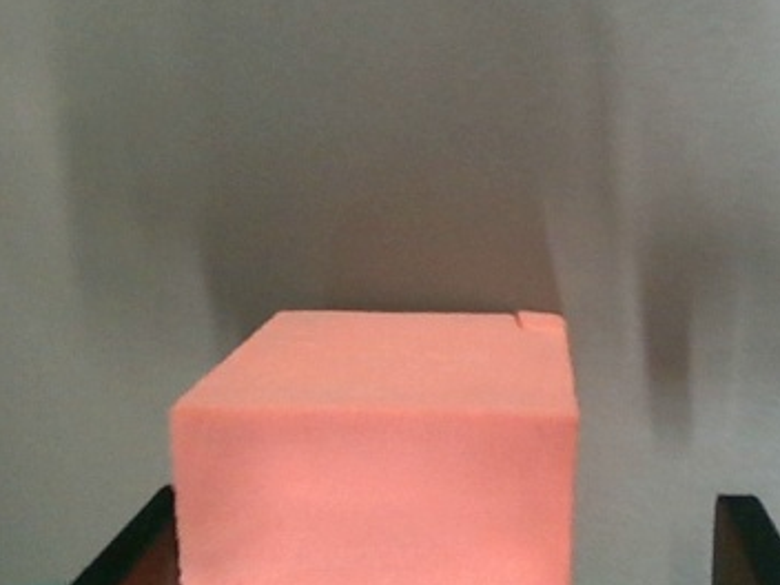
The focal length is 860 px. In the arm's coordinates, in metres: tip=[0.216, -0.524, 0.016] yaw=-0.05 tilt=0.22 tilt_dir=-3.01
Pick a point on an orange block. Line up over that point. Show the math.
Orange block: pixel (373, 464)
Going straight down, the gripper lands at: (462, 538)
Offset right in the image ≈ -0.002 m
Offset up in the image ≈ 0.032 m
Image right, in the arm's axes = (cos(yaw), sin(yaw)) = (cos(-0.05), sin(-0.05)) = (0.999, -0.050)
Image up, in the arm's axes = (-sin(yaw), cos(yaw)) = (0.050, 0.999)
Move = offset right × image right + offset up × image up = -0.002 × (0.999, -0.050) + 0.032 × (0.050, 0.999) = (0.000, 0.032) m
New position = tip + move = (0.216, -0.524) + (0.000, 0.032) = (0.216, -0.492) m
Length of the move = √(0.000² + 0.032²) = 0.032 m
Lined up before moving (within 0.02 m)? 0.032 ≥ 0.02, so no
